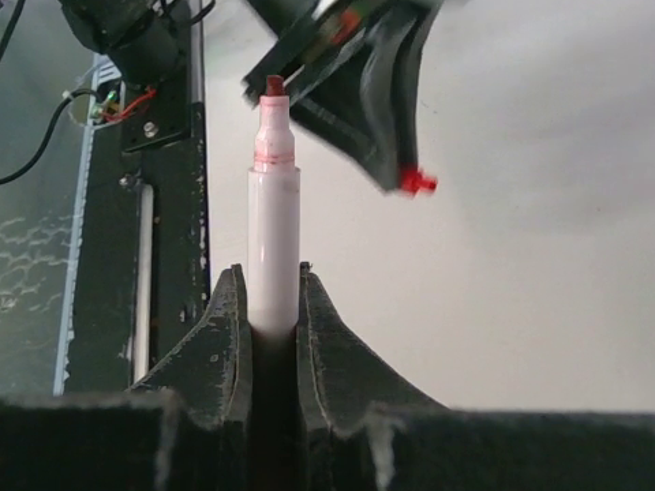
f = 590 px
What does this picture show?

A gripper's dark fingers hold an uncapped marker with a reddish tip over a pale surface, with another black device with red parts and some cables nearby.

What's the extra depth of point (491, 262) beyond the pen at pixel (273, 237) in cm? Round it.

30

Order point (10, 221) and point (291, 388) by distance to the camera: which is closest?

point (291, 388)

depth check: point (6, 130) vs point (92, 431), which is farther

point (6, 130)

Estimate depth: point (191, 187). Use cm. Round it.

50

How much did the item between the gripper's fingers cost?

The photo can't show how much it cost.

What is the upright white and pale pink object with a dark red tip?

An uncapped marker pen

